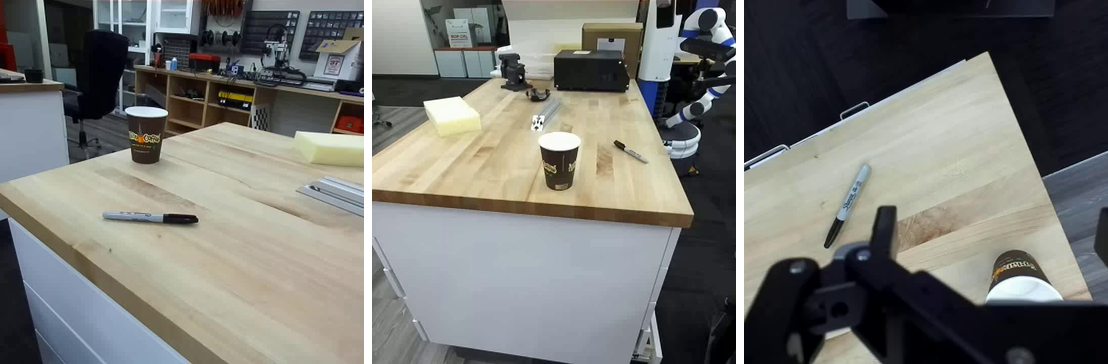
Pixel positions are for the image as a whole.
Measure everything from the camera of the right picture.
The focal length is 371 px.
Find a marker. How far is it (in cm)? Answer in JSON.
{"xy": [846, 205], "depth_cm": 50.4}
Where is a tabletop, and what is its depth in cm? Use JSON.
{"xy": [951, 126], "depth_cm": 47.5}
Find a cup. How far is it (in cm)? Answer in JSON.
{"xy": [1019, 277], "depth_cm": 39.1}
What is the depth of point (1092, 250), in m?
1.356
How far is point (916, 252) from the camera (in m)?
0.517
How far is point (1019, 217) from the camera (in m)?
0.487
